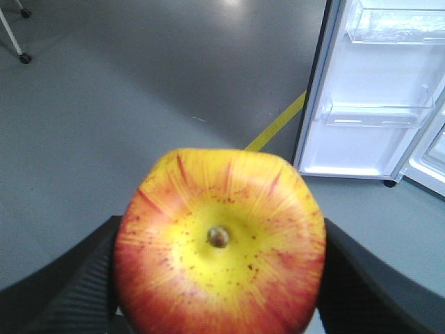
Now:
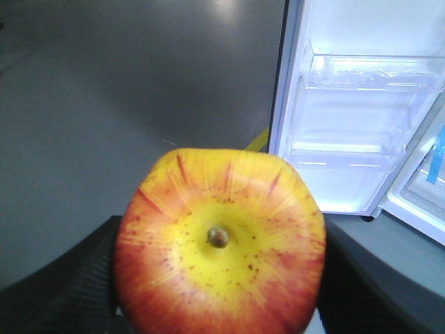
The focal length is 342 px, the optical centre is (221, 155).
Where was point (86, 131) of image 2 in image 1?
[119, 108]
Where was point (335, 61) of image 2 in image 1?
[380, 15]
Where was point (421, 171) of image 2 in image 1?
[443, 134]
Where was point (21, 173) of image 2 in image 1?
[62, 146]
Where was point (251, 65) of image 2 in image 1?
[271, 49]
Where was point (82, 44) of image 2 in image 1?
[108, 31]
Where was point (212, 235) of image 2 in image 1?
moved
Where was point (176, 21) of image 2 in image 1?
[197, 9]
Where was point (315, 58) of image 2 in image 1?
[364, 12]
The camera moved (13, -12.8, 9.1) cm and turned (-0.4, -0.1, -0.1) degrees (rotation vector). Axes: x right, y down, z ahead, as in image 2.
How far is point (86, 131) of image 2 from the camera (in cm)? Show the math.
In image 1: (119, 108)
Lens distortion: small
Corrected for the turn = (119, 108) rotated by (0.4, 0.1, 0.1) degrees = (120, 105)
Parallax in x = 120 − 86 = 34 px
Pixels from centre = 120 − 221 = -101 px
Depth = (focal length × move right − pixels from centre × move ahead) / parallax = (342 × 13 − (-101) × 9.1) / 34 = (4446 − (-919.1)) / 34 = 5365.1 / 34 = 157.8 cm
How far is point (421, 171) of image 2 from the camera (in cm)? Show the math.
In image 1: (443, 134)
Lens distortion: small
Corrected for the turn = (443, 134) rotated by (0.4, 0.1, 0.1) degrees = (444, 132)
Parallax in y = 132 − 171 = -39 px
Pixels from centre = 132 − 155 = -23 px
Depth = (focal length × move down − pixels from centre × move ahead) / parallax = (342 × (-12.8) − (-23) × 9.1) / (-39) = (-4377.6 − (-209.3)) / (-39) = -4168.3 / (-39) = 106.9 cm
